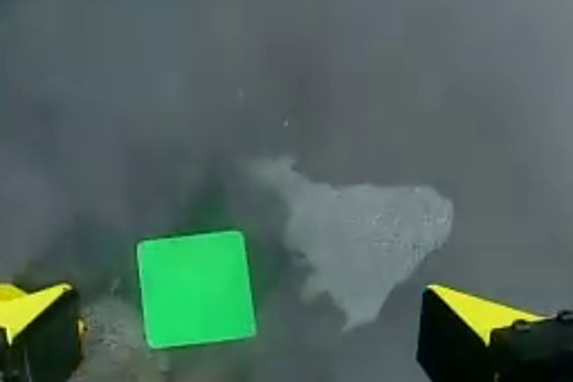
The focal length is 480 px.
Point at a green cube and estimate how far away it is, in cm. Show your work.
Position in the image: (196, 290)
Endpoints: (139, 297), (251, 282)
Size in pixels = √((251 - 139)² + (297 - 282)²) = 113 px
Actual size ≈ 3.0 cm
Distance = focal length · actual size / size in pixels = 480 · 3.0 / 113 = 12.7 cm
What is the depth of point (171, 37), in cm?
17.0
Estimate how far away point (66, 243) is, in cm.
14.4
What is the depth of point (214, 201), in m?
0.15
